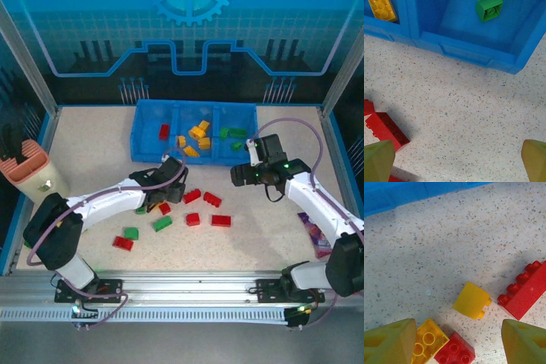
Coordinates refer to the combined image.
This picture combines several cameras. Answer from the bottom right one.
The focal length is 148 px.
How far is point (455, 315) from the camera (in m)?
0.175
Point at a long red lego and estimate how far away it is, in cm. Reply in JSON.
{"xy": [528, 289], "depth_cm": 14.3}
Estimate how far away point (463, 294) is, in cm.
14.7
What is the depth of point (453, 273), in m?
0.181
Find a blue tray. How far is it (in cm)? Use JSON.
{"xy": [368, 201], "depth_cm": 15.4}
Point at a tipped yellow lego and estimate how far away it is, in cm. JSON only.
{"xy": [471, 300], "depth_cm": 14.7}
